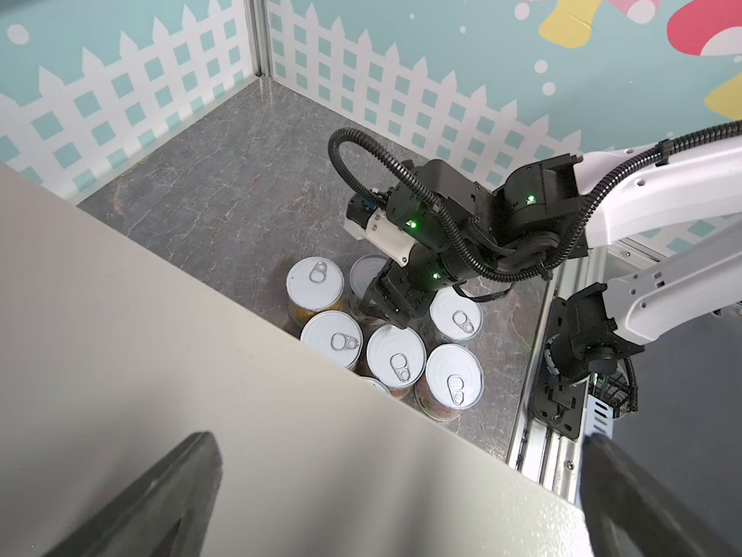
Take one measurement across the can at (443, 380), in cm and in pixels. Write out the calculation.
Actual size: about 7.3 cm
Endpoints: (424, 372), (479, 397)
Size in pixels = sqrt((479 - 424)^2 + (397 - 372)^2) = 60 px
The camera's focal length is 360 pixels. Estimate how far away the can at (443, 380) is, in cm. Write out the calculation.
Depth = focal length * actual size / size in pixels = 360 * 7.3 / 60 = 43.8 cm
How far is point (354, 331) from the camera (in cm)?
45.9
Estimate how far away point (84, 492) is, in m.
0.11
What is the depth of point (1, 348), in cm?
12.3
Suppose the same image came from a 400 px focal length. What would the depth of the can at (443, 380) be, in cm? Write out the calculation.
Depth = focal length * actual size / size in pixels = 400 * 7.3 / 60 = 48.7 cm
